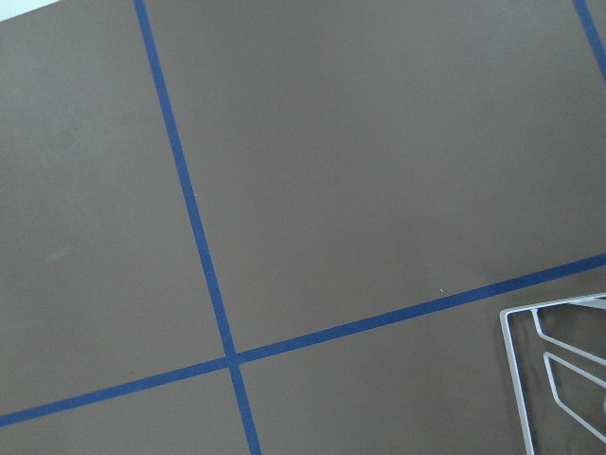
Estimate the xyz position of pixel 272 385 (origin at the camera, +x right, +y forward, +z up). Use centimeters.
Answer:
(-2.8, 40.6, -14.4)

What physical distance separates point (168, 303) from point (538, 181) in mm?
359

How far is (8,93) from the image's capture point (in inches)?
17.63

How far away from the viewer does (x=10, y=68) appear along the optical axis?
17.67 inches

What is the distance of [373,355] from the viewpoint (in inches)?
15.68

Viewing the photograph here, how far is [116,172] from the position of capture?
0.433 meters

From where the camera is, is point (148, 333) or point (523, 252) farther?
point (148, 333)

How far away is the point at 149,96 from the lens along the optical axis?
434mm

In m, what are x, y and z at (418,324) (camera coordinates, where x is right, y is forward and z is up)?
(0.104, 0.396, -0.086)

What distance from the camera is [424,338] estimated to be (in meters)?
0.394

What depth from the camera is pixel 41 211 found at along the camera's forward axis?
43.8cm

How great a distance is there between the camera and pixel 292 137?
418mm

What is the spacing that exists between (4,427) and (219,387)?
221mm

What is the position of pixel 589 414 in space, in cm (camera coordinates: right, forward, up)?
(24.7, 37.7, -16.0)

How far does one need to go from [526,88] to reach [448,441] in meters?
0.324

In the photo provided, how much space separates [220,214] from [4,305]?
0.774 ft

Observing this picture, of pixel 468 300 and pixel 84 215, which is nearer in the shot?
pixel 468 300

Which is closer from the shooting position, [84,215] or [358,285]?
[358,285]

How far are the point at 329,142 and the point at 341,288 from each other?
5.40 inches

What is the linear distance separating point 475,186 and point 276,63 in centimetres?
22.0

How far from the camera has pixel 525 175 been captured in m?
0.395
